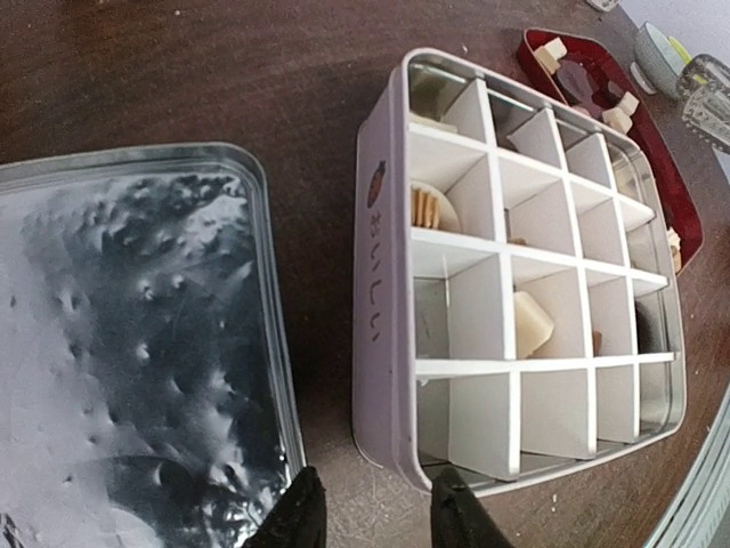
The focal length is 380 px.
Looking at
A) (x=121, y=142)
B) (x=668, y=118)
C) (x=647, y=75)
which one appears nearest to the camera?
(x=121, y=142)

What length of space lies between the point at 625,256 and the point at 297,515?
0.641 feet

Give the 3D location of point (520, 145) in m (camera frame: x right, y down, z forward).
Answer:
(0.082, -0.079, 0.197)

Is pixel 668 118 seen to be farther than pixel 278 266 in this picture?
Yes

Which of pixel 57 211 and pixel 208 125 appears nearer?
pixel 57 211

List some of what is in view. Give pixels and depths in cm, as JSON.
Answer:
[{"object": "metal lid", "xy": [126, 343], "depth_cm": 13.1}]

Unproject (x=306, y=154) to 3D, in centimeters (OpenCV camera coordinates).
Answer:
(-3.4, -6.4, 17.9)

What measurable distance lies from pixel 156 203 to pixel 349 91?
120 mm

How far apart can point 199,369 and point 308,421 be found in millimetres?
50

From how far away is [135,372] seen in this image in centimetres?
13.1

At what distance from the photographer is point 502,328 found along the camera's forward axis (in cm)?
13.8

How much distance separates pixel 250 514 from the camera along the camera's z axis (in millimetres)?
132

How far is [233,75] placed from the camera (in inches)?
6.87

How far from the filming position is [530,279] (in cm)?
17.6

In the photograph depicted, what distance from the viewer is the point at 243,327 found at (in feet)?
0.490

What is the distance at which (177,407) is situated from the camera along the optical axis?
0.439ft

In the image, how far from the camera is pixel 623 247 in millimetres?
177

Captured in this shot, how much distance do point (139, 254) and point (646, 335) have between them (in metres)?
0.278
